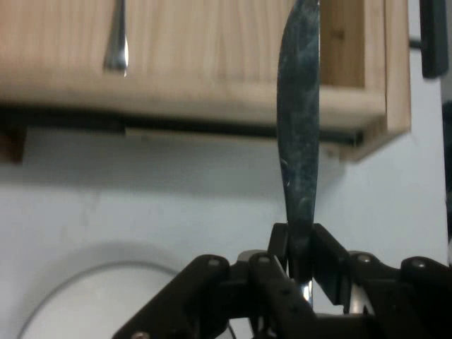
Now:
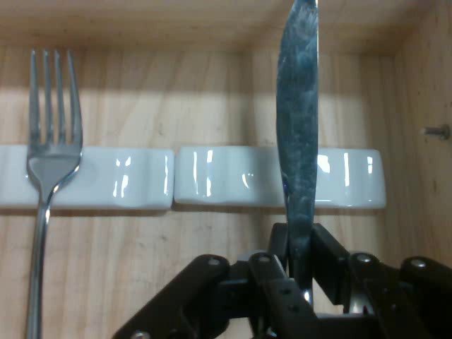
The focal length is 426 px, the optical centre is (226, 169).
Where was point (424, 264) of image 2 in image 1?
on the gripper
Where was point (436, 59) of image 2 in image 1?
out of view
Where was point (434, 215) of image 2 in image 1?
out of view
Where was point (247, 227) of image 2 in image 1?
out of view
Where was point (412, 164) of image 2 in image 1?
out of view
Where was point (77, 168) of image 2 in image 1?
out of view
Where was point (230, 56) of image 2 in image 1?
out of view
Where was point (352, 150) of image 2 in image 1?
out of view
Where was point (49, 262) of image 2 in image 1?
out of view
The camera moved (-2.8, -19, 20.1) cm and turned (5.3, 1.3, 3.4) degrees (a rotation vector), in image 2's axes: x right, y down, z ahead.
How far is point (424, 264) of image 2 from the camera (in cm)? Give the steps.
In image 1: it moves with the camera, so can't triangulate
Depth by eye ≈ 13.7 cm
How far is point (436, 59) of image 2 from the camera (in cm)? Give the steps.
In image 1: out of view, so can't triangulate
Depth by eye ≈ 21.9 cm
